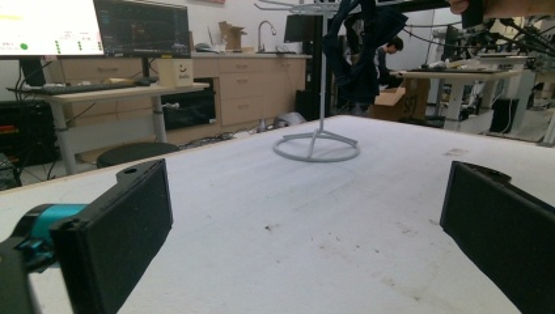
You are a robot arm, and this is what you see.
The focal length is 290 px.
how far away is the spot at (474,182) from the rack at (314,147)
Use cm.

38.6 centimetres.

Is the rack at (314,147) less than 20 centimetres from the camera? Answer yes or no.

No.

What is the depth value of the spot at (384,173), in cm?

36.0 centimetres.

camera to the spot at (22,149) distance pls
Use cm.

206.9 centimetres.

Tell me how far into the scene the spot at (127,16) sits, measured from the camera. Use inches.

64.2 inches.

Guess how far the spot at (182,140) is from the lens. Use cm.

274.9 centimetres.

